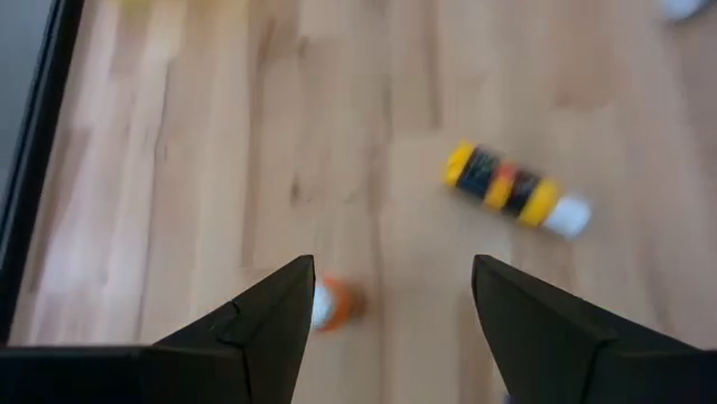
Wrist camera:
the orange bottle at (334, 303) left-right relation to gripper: Left
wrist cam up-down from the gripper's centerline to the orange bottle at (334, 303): 7 cm down
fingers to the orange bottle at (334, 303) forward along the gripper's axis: 8 cm
